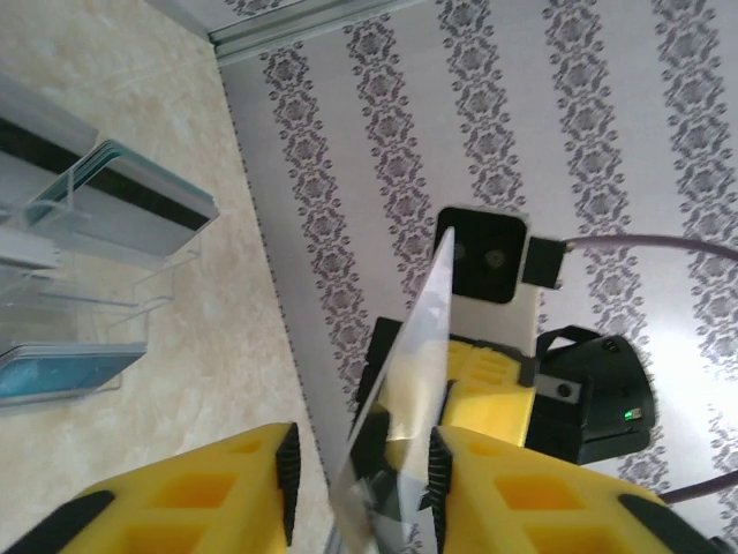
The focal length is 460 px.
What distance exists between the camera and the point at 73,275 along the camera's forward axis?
0.306m

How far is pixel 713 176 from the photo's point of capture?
0.612 m

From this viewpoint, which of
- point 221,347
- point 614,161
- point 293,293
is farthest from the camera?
point 293,293

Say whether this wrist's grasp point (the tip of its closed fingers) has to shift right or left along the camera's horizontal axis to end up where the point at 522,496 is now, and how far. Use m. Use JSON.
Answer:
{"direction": "right", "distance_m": 0.025}

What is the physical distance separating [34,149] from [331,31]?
589 mm

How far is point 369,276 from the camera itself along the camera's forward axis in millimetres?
710

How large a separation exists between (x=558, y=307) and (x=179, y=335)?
0.525m

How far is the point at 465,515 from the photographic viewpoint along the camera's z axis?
62 mm

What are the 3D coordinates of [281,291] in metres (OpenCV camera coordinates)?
(-0.128, 0.017, 0.735)

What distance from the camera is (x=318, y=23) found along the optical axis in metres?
0.646

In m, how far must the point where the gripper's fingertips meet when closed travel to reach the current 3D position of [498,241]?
0.136

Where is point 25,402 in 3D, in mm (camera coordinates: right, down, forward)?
(-183, 66, 244)

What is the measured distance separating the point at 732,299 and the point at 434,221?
0.430 meters

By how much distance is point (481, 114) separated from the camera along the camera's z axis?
2.116ft

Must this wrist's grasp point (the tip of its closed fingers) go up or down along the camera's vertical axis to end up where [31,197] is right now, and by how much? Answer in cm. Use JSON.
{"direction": "up", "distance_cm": 6.8}

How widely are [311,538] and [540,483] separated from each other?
625 mm

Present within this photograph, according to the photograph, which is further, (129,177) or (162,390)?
(162,390)

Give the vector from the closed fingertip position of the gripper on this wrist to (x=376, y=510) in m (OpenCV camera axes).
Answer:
(0.003, 0.016, 0.006)

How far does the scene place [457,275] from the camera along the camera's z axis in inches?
8.34

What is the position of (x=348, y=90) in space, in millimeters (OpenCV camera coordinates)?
(-19, -281, 670)

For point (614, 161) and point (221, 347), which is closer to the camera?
point (221, 347)

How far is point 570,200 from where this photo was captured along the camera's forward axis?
25.39 inches

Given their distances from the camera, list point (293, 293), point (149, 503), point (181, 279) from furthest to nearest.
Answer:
point (293, 293) > point (181, 279) > point (149, 503)

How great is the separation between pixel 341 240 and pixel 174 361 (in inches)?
14.36

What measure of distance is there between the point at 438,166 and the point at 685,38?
1.162ft

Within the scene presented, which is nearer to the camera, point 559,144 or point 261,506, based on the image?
point 261,506

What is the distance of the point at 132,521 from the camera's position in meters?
0.057
